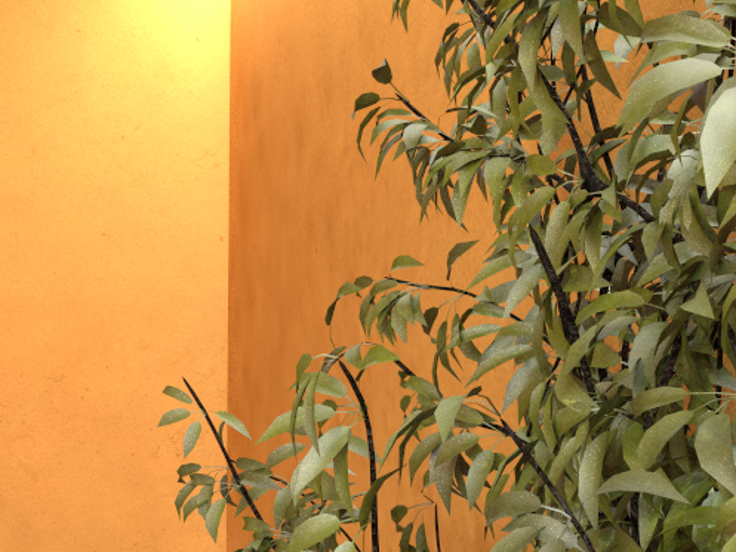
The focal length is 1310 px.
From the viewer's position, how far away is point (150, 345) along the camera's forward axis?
473 cm

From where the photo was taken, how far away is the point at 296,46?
3736mm

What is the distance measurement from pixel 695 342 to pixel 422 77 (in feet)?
5.38

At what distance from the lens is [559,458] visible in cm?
108

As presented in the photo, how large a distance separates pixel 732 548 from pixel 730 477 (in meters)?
0.17

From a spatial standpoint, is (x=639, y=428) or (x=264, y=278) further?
(x=264, y=278)

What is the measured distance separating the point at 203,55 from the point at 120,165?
503 mm

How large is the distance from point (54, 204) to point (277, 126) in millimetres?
1070

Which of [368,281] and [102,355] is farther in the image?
[102,355]

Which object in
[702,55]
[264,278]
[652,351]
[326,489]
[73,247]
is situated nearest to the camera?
[702,55]

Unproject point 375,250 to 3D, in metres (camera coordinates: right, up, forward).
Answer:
(0.02, 0.06, 2.99)

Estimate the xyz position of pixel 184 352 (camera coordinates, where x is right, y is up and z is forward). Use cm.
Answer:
(-67, -28, 477)

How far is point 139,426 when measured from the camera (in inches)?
186

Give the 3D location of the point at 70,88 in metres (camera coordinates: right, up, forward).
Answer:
(-1.06, 0.67, 4.61)

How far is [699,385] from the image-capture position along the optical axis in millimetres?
1078

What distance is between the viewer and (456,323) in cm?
172

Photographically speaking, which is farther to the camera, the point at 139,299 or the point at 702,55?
the point at 139,299

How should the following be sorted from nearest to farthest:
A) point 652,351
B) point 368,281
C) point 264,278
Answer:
point 652,351 < point 368,281 < point 264,278

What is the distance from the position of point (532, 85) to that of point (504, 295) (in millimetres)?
588

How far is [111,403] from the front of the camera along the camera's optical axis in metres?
4.70

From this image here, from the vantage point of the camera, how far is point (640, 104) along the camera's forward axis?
33.2 inches

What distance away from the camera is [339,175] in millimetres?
3285

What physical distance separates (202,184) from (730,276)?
148 inches
